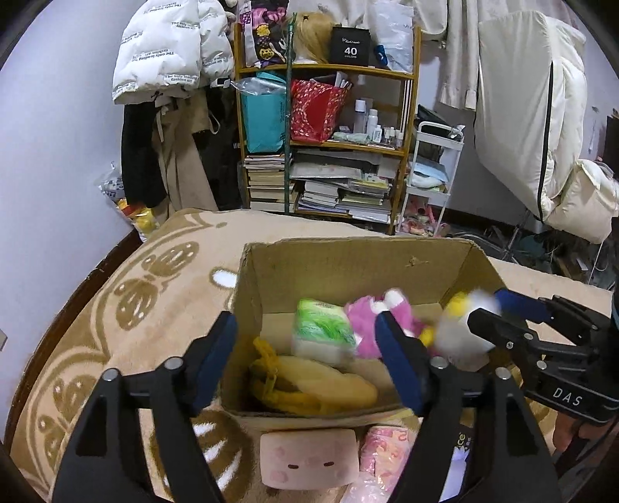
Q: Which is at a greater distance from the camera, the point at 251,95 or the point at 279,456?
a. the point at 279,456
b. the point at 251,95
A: b
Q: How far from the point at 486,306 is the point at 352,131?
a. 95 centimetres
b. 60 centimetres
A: a
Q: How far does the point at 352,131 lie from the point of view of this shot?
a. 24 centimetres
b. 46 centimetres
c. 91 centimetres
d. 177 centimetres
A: c
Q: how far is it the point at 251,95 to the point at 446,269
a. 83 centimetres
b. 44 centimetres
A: a
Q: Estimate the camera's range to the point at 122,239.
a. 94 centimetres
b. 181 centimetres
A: a
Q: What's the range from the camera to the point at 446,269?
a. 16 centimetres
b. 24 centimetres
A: b
